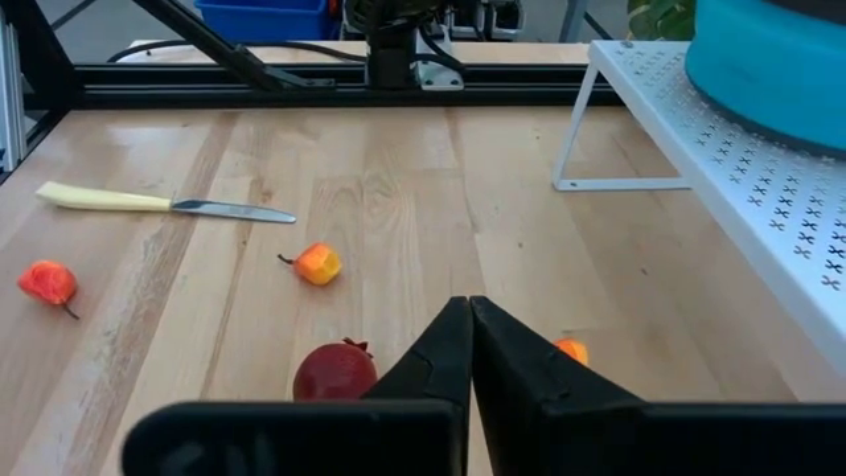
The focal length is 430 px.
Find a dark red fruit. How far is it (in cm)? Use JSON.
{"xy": [336, 372], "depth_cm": 23.5}
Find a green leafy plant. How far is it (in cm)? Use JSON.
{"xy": [658, 20], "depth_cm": 36.3}
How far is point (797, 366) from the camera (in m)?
0.291
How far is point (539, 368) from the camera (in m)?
0.067
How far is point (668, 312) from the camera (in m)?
0.319
